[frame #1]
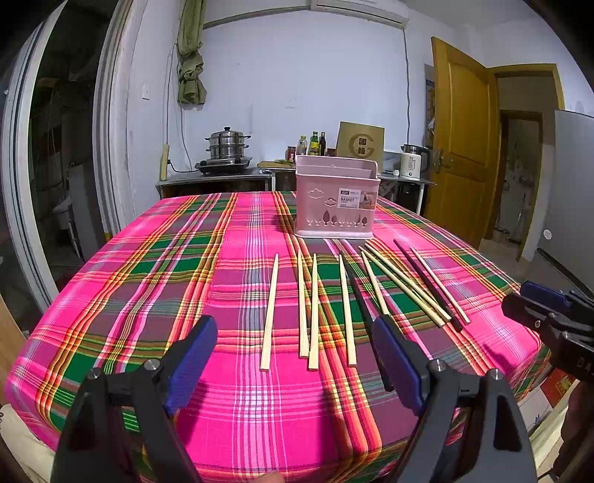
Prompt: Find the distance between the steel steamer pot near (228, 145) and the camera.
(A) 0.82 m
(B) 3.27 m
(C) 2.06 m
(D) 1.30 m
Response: (D) 1.30 m

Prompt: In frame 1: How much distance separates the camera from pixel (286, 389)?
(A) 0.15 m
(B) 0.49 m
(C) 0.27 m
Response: (A) 0.15 m

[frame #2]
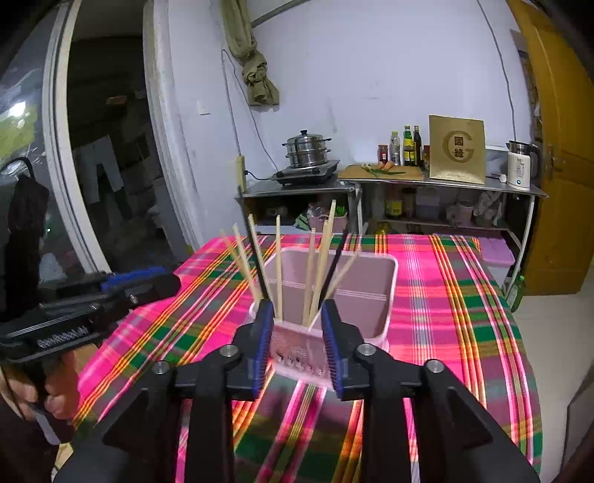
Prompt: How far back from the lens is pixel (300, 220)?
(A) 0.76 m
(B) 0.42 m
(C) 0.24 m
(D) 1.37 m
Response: (D) 1.37 m

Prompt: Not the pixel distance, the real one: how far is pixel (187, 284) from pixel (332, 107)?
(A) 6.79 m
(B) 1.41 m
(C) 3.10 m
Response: (B) 1.41 m

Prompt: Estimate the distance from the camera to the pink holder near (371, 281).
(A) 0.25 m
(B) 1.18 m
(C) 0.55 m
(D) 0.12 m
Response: (A) 0.25 m

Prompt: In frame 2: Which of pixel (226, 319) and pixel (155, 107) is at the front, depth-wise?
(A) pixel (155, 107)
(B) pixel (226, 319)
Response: (B) pixel (226, 319)

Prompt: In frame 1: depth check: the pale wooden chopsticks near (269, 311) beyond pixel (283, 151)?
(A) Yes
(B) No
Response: (B) No

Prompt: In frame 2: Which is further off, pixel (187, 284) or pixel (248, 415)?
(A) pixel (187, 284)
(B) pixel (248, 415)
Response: (A) pixel (187, 284)

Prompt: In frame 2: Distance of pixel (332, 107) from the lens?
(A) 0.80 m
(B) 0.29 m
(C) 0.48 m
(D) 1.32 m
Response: (D) 1.32 m

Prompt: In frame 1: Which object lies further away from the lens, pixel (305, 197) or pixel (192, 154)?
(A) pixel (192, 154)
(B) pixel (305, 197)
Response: (A) pixel (192, 154)

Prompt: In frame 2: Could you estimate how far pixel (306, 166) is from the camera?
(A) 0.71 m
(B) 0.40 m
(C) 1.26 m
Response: (C) 1.26 m

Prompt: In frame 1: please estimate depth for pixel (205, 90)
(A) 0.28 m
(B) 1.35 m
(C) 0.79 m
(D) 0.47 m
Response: (B) 1.35 m

